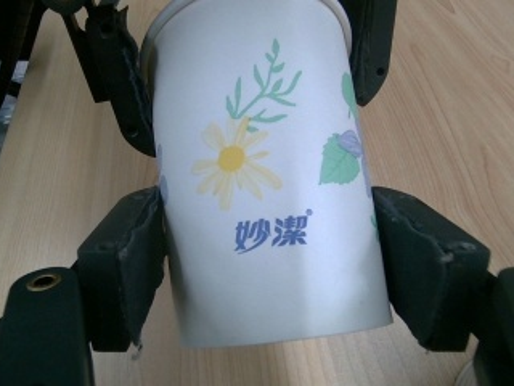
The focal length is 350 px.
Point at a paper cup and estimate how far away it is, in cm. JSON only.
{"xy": [277, 258], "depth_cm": 7.0}
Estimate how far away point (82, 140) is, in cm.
27.0
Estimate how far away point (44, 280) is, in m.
0.065
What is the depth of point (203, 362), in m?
0.179
